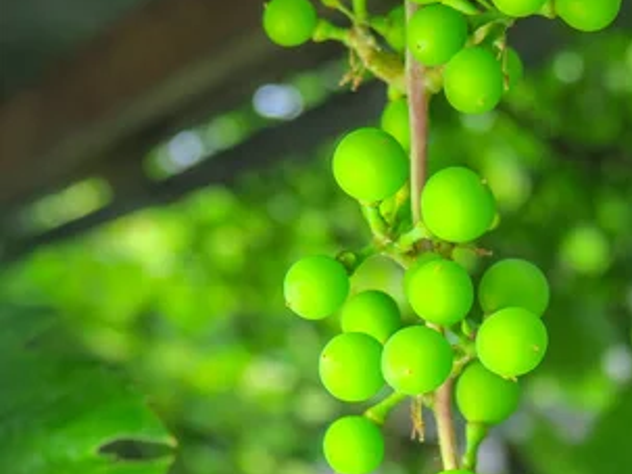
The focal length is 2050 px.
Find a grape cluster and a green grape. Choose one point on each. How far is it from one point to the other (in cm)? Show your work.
Grape cluster: at (424, 374), depth ≈ 29.0 cm
Green grape: at (370, 163), depth ≈ 29.5 cm
Offset in the image plane ≈ 3.2 cm
Depth offset = 29.5 - 29.0 = 0.5 cm
Total distance = √(offset in the image plane² + depth offset²) = √(3.2² + 0.5²) = 3.2 cm
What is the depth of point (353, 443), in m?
0.311
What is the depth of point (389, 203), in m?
0.304
